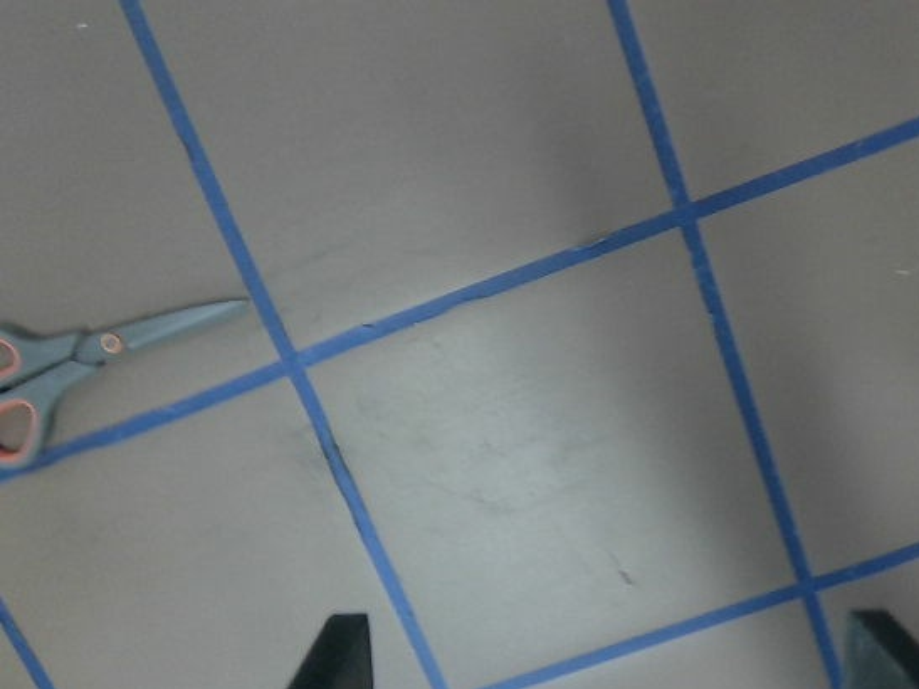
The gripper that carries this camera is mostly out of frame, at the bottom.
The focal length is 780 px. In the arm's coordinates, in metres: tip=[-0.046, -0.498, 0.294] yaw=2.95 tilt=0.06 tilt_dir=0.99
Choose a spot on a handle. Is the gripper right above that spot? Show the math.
Handle: pixel (31, 404)
Where the gripper would land: (575, 419)
Offset right in the picture ≈ -0.314 m
Offset up in the picture ≈ 0.013 m
Picture right, in the arm's axes = (cos(yaw), sin(yaw)) = (cos(2.95), sin(2.95)) = (-0.982, 0.190)
Picture up, in the arm's axes = (-sin(yaw), cos(yaw)) = (-0.190, -0.982)
Move = offset right × picture right + offset up × picture up = -0.314 × (-0.982, 0.190) + 0.013 × (-0.190, -0.982) = (0.306, -0.072) m
New position = tip + move = (-0.046, -0.498) + (0.306, -0.072) = (0.260, -0.570) m
Length of the move = √(0.306² + (-0.072)²) = 0.314 m
Lined up (within 0.02 m)? 0.314 ≥ 0.02, so no
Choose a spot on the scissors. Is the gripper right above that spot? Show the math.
Scissors: pixel (39, 365)
Where the gripper would land: (575, 419)
Offset right in the picture ≈ -0.309 m
Offset up in the picture ≈ 0.036 m
Picture right, in the arm's axes = (cos(yaw), sin(yaw)) = (cos(2.95), sin(2.95)) = (-0.982, 0.190)
Picture up, in the arm's axes = (-sin(yaw), cos(yaw)) = (-0.190, -0.982)
Move = offset right × picture right + offset up × picture up = -0.309 × (-0.982, 0.190) + 0.036 × (-0.190, -0.982) = (0.297, -0.094) m
New position = tip + move = (-0.046, -0.498) + (0.297, -0.094) = (0.251, -0.592) m
Length of the move = √(0.297² + (-0.094)²) = 0.312 m
Lined up (within 0.02 m)? 0.312 ≥ 0.02, so no
